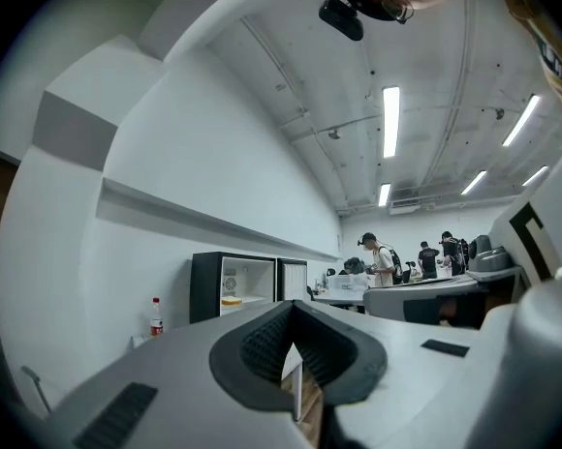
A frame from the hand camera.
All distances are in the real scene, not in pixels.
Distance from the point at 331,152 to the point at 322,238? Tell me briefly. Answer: About 1.6 meters apart.
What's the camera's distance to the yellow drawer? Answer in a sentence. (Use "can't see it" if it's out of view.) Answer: can't see it
